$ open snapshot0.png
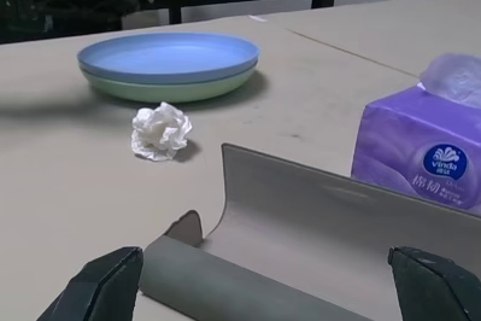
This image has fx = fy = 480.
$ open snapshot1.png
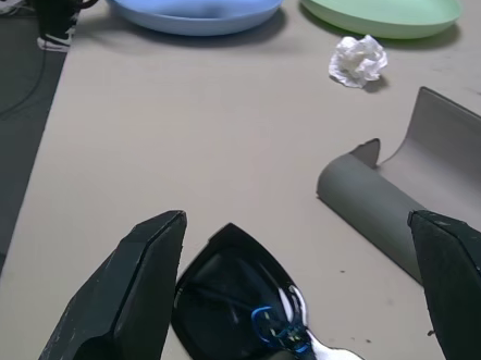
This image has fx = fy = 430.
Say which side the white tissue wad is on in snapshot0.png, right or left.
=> left
